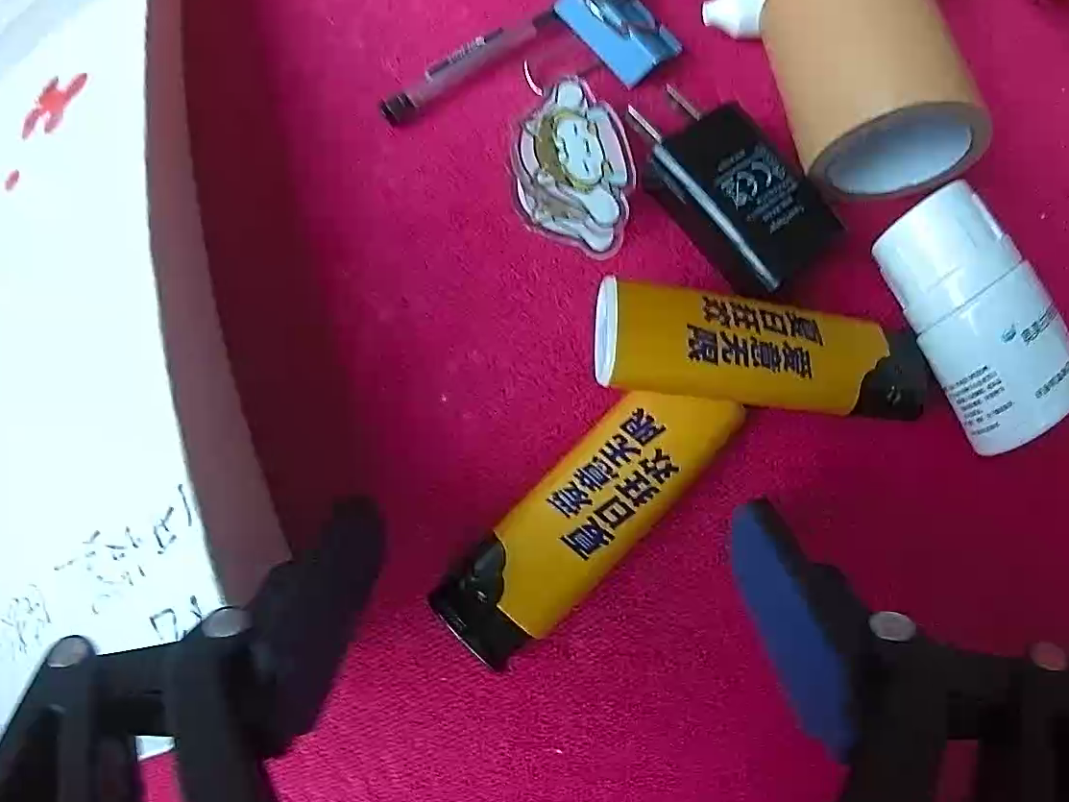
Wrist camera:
After a quarter turn clockwise, is the cartoon charm above or below the white bottle at pixel (982, 331)?
above
In the camera image, which way should you move to go from the white bottle at pixel (982, 331) toward the yellow tube, left or right?
left
Plotting raw top-origin pixel (x, y) centers on a standard y-up chart, which point sits nearer the chart's bottom, the blue clip or the white bottle at pixel (982, 331)?
the blue clip
When the black charger is dragged toward the photo's centre, which side of it trails, left or right?
right
